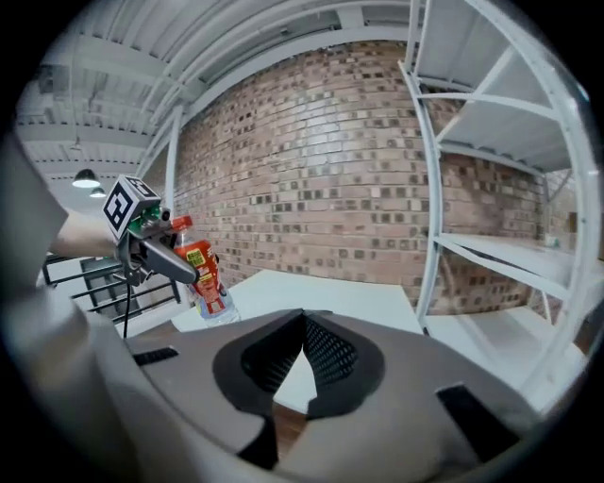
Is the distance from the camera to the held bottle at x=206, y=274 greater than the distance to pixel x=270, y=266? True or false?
False
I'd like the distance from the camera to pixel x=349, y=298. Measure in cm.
56.9
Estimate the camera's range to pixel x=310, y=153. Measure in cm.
72.0
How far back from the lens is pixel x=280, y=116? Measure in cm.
75.2
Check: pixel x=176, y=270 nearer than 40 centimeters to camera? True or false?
True
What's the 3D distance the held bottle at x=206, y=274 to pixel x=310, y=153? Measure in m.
0.769
